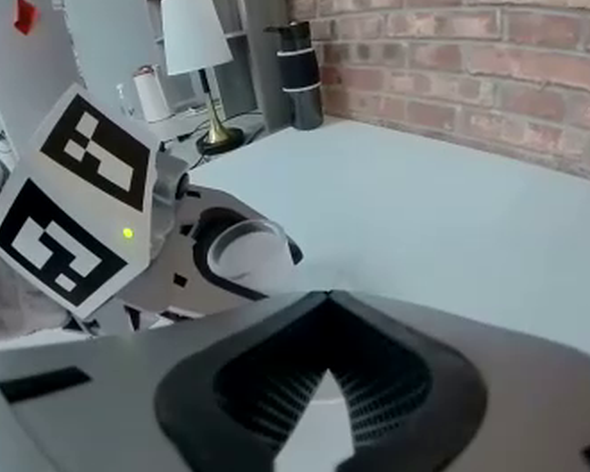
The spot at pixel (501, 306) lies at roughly 220 millimeters from the camera.
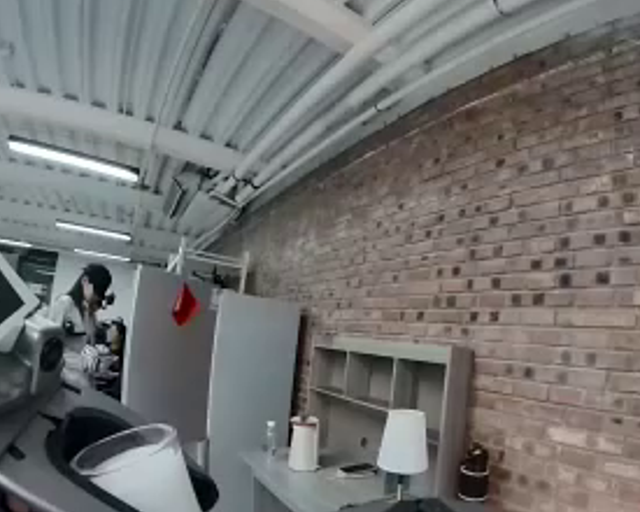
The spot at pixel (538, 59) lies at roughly 1180 millimeters from the camera.
